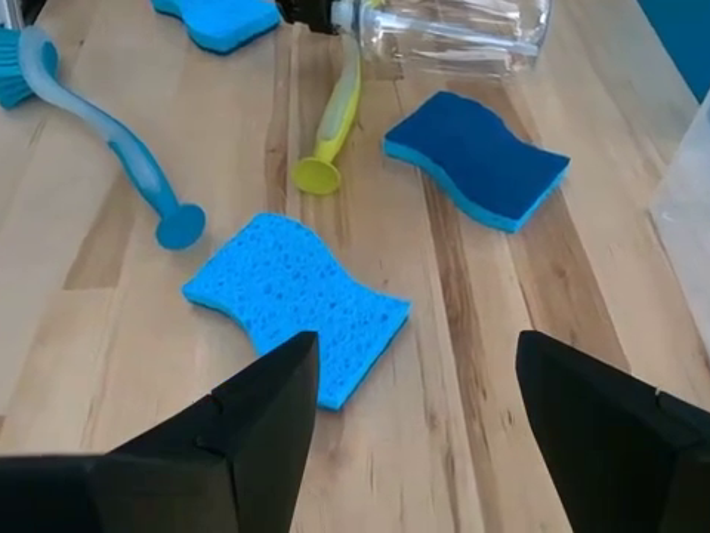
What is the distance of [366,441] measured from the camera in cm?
22.0

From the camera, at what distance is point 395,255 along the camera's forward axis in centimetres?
27.8

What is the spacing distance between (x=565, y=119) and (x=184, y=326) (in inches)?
11.40

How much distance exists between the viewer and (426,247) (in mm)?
279

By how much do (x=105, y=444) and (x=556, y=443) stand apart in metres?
0.214

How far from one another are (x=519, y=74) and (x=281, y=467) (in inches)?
14.52

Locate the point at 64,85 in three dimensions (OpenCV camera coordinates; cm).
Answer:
(-22.7, -14.2, 38.4)

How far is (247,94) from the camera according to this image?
36.7 cm

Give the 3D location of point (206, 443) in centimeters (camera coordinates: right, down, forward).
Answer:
(-1.8, 2.2, 6.0)

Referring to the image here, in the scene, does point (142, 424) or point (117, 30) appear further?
point (117, 30)

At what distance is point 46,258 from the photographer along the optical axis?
0.951 ft

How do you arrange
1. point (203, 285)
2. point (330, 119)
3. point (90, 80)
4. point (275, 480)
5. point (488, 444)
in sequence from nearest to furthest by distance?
point (275, 480) → point (488, 444) → point (203, 285) → point (330, 119) → point (90, 80)

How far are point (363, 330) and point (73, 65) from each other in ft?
1.127

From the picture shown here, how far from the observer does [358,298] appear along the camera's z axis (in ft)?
0.810

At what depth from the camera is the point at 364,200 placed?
30.3 centimetres

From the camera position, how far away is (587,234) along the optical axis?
0.912 ft

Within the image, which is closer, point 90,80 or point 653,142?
point 653,142
